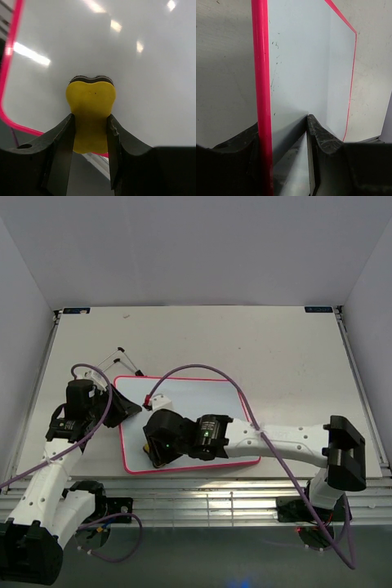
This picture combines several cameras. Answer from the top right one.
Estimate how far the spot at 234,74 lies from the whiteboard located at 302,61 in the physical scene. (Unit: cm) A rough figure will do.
14 cm
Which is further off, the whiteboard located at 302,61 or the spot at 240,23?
The spot at 240,23
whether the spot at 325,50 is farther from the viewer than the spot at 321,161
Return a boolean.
True
